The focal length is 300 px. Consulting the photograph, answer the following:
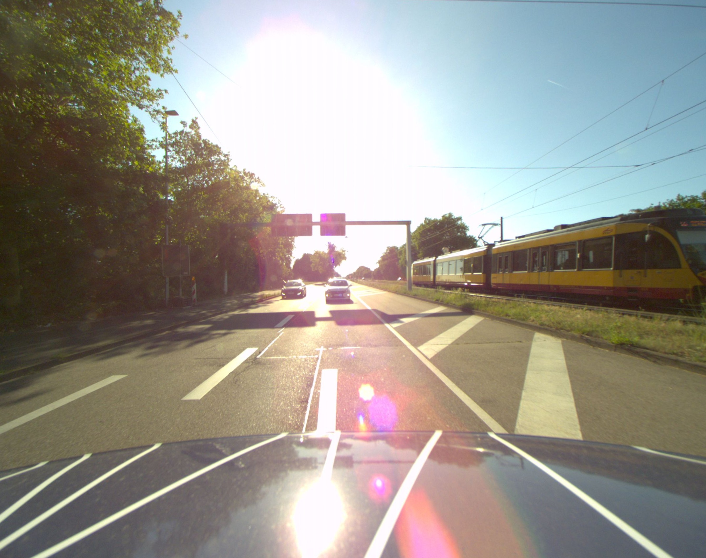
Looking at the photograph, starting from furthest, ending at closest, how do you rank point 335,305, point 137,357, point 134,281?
point 335,305 > point 134,281 > point 137,357

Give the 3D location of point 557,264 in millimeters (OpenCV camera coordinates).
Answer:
(12122, -883, 18520)

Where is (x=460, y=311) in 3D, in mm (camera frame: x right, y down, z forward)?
(4486, 1392, 12907)

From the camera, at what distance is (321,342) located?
7.78 metres

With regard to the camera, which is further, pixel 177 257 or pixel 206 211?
pixel 206 211

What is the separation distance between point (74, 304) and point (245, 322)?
633cm

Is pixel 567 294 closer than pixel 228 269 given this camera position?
Yes

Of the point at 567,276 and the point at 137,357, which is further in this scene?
the point at 567,276

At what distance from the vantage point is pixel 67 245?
33.1ft

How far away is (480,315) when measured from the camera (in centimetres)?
1121

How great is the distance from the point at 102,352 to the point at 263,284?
3219 centimetres

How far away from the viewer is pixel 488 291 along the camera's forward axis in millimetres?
22855

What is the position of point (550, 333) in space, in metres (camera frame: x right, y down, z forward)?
(4.91, 1.37, 7.76)

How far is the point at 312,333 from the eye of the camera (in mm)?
9056

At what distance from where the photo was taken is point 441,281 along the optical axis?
105ft

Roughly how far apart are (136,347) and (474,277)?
2282 centimetres

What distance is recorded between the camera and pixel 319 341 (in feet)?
25.9

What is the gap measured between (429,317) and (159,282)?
1405 cm

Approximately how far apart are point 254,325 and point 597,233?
14.6 metres

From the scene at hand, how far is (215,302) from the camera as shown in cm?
1925

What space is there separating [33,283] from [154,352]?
661 centimetres

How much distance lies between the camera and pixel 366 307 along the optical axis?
683 inches

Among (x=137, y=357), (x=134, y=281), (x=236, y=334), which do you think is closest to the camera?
(x=137, y=357)
